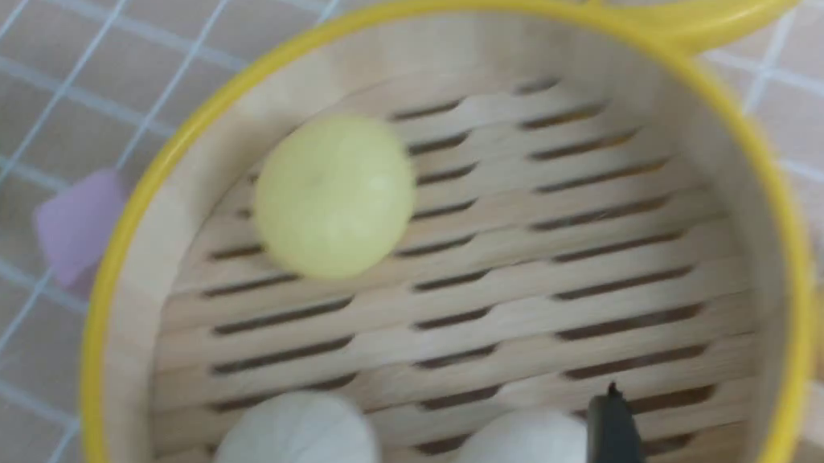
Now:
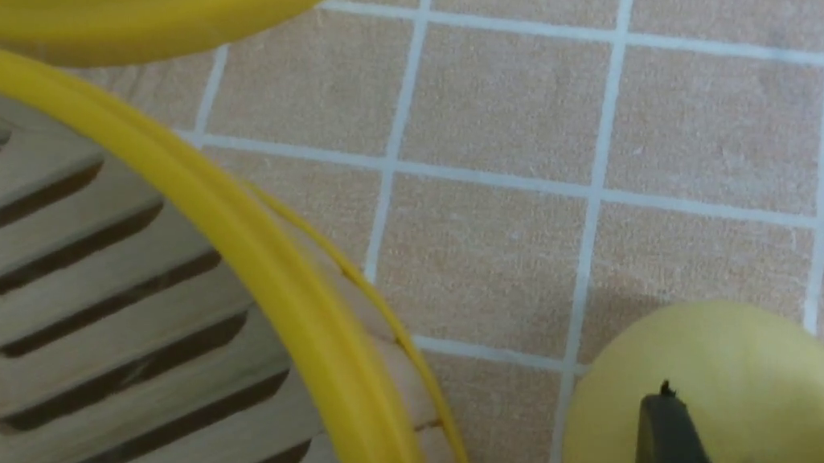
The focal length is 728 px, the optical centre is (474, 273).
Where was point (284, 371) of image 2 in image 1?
[690, 226]
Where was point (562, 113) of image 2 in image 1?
out of view
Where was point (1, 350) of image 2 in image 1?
[533, 189]
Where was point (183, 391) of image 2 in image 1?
[634, 225]
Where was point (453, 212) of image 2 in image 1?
hidden
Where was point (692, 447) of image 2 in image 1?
on the gripper
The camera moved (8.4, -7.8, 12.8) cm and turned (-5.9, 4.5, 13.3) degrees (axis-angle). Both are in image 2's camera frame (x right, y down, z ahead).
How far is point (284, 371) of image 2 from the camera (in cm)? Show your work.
Match in image 1: (690, 226)
Lens distortion: small
Without the rotation = (690, 226) rotated by (5.9, -4.5, -13.3) degrees = (607, 110)
Shift in x = 607 - 284 = 323 px
Pixels from centre = 607 - 474 = 133 px
Depth = (focal length * move right - pixels from centre * move ahead) / shift = (728 * 8.4 - 133 * 12.8) / 323 = (6115.2 - 1702.4) / 323 = 4412.8 / 323 = 13.7 cm
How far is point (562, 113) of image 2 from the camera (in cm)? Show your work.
Match in image 1: out of view, so can't triangulate
Estimated depth ~ 17.6 cm
